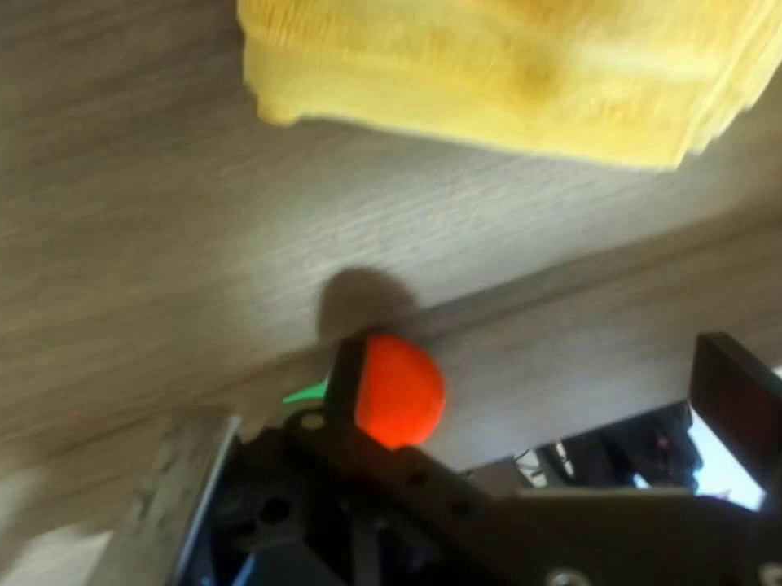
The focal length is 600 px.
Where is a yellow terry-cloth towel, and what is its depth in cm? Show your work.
Position in the image: (604, 80)
Edge pixels: (248, 83), (766, 83)
Apparent span = 766 - 248 = 518 px
Real span ≈ 16.7 cm
Distance = focal length × real span / apparent span = 600 × 16.7 / 518 = 19.3 cm
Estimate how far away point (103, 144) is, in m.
0.181
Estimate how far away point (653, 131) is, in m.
0.198
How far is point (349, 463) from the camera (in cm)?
9.9
